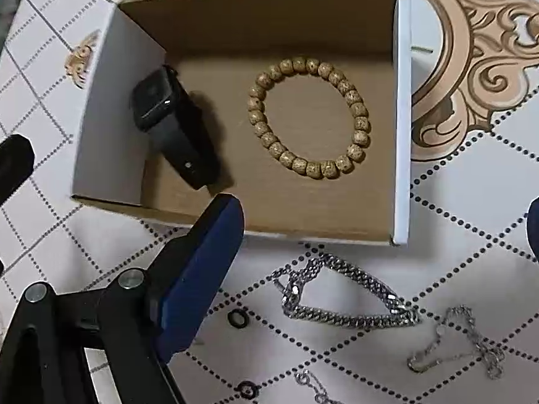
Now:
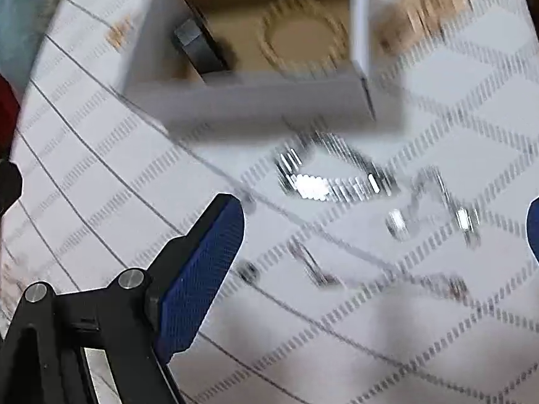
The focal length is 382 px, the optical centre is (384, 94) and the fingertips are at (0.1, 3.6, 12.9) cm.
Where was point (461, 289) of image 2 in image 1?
out of view
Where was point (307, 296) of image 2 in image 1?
out of view
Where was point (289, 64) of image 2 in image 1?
[293, 158]
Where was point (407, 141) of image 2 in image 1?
[435, 267]
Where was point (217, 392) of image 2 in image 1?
out of view
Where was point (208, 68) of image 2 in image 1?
[181, 158]
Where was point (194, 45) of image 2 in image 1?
[162, 128]
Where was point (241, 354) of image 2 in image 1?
out of view
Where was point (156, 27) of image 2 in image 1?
[111, 83]
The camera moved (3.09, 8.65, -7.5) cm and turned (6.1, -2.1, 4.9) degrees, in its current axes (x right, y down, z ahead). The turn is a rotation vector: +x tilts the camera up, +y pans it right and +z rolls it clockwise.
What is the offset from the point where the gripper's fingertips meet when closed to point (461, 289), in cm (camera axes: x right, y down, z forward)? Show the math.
In image 1: out of view, so can't triangulate
Estimated depth ≈ 22.0 cm
Right of the camera ≈ 4.9 cm
Down from the camera ≈ 12.6 cm
From the fingertips = (right, down, depth) - fingertips = (4.9, 12.6, 22.0) - (0.1, 3.6, 12.9) = (4.8, 9.0, 9.1) cm
Is that point where the fingertips would close? no
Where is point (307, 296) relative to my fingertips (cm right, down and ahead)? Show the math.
In image 1: out of view, so can't triangulate
Estimated depth ≈ 22.4 cm
Right of the camera ≈ -5.1 cm
Down from the camera ≈ 13.4 cm
From the fingertips = (right, down, depth) - fingertips = (-5.1, 13.4, 22.4) - (0.1, 3.6, 12.9) = (-5.2, 9.8, 9.5) cm
Is that point where the fingertips would close? no
